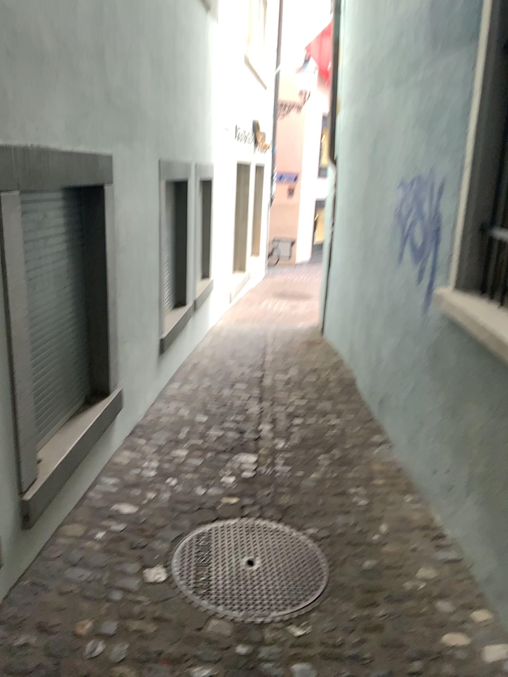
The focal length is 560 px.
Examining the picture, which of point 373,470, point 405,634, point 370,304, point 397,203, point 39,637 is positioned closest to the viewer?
point 39,637

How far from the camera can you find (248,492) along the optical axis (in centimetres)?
312

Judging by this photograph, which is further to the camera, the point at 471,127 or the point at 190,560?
the point at 471,127

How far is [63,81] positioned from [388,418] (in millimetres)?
2787

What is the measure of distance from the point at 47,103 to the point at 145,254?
1.71 m

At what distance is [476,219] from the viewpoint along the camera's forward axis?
8.82 feet

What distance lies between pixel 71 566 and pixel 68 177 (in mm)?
1678

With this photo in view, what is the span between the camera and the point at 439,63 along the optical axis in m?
3.11

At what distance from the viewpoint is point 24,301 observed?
2074 mm

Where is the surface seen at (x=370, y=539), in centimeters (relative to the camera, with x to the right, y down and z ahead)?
(57, 101, 271)

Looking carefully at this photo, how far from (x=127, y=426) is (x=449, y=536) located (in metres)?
2.17

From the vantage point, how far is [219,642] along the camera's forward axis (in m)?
1.96

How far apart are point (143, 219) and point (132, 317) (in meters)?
0.66

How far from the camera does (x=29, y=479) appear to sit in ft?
7.29

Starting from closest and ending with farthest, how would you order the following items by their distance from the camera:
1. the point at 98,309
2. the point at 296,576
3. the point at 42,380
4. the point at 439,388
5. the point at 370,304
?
the point at 296,576 → the point at 42,380 → the point at 439,388 → the point at 98,309 → the point at 370,304

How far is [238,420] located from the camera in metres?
4.12

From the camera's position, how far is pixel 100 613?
6.90 ft

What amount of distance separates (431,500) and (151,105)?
3.13 m

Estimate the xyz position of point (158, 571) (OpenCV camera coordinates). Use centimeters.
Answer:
(-40, 101, 236)

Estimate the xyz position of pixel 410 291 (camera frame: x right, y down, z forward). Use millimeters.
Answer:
(978, -250, 3504)

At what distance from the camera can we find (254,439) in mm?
3803

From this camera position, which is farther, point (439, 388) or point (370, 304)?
point (370, 304)

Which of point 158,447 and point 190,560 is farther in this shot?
point 158,447
